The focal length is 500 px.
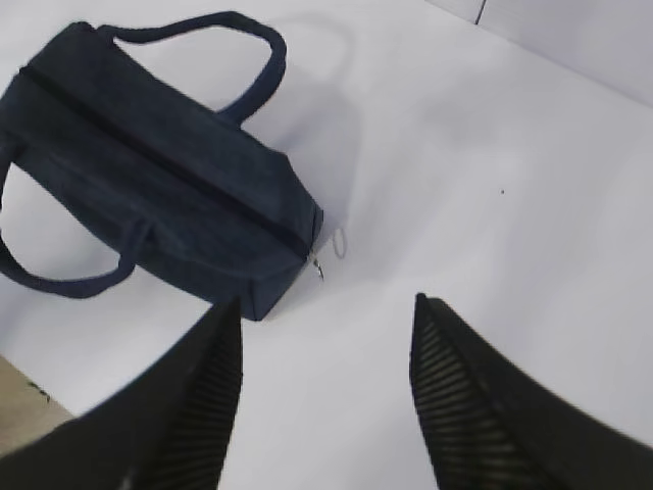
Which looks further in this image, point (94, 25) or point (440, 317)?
point (94, 25)

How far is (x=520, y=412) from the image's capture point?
2.85 inches

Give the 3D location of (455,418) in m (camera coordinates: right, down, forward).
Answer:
(0.022, 0.034, 0.088)

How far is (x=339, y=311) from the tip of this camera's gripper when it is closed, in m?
0.352

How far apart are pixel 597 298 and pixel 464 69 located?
0.896 ft

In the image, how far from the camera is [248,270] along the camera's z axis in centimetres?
34.9

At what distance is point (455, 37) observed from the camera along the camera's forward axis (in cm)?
56.8

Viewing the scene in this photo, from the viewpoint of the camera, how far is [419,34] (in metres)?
0.570

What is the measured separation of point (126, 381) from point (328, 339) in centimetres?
18.3

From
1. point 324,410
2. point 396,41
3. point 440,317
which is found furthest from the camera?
point 396,41

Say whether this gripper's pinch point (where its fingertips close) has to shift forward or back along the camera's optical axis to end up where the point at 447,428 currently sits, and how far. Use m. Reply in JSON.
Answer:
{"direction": "back", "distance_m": 0.028}

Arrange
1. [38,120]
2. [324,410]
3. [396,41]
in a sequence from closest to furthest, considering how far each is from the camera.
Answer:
[38,120] → [324,410] → [396,41]

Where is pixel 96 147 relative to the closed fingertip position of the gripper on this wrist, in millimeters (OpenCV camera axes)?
(-139, -73, 184)

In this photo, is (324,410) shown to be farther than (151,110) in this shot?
Yes

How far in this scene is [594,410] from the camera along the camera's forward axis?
1.440ft

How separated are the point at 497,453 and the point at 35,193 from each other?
546 millimetres

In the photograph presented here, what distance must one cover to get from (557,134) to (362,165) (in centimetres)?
20.7

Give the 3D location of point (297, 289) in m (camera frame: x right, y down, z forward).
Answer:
(-0.030, 0.060, 0.476)

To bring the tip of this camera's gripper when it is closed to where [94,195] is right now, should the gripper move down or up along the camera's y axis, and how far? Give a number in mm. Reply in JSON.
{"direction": "up", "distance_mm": 45}

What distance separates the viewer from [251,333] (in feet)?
1.519

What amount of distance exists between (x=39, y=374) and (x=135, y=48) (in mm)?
354

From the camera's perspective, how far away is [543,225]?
0.495 m

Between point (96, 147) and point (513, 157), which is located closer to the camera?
point (96, 147)

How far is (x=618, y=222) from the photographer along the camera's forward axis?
0.495m

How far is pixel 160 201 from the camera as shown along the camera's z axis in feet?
1.029

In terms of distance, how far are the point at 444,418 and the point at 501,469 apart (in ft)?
0.096

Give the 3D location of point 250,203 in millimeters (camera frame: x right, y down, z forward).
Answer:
(-52, -15, 333)
